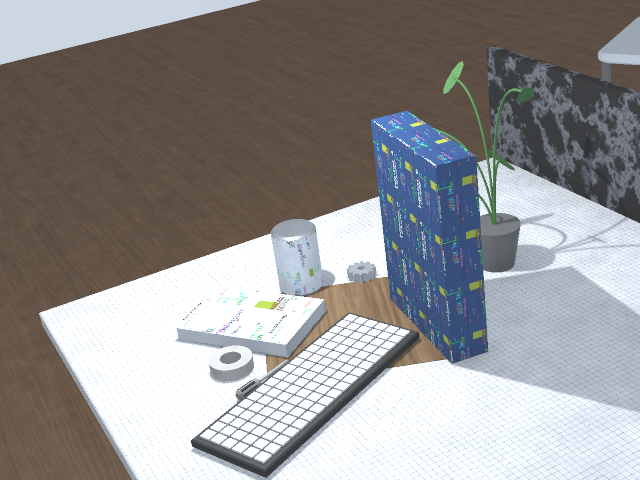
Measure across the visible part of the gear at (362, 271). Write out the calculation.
True size ≈ 4.7 cm
Edges: (347, 274), (375, 270)
Apparent size = sqrt((375 - 347)^2 + (274 - 270)^2) = 28 px
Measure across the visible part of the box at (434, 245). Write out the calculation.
True size ≈ 34.2 cm
Edges: (421, 120), (447, 359)
Apparent size = sqrt((447 - 421)^2 + (359 - 120)^2) = 240 px
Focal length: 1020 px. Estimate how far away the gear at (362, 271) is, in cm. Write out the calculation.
Depth = focal length * true size / apparent size = 1020 * 4.7 / 28 = 171.2 cm
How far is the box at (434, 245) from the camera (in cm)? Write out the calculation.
Depth = focal length * true size / apparent size = 1020 * 34.2 / 240 = 145.3 cm
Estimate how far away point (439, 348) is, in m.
1.48
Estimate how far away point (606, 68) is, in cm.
307.5
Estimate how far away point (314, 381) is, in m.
1.43
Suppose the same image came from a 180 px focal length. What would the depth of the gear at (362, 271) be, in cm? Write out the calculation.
Depth = focal length * true size / apparent size = 180 * 4.7 / 28 = 30.2 cm
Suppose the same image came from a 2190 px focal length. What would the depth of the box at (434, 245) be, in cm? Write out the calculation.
Depth = focal length * true size / apparent size = 2190 * 34.2 / 240 = 312.1 cm
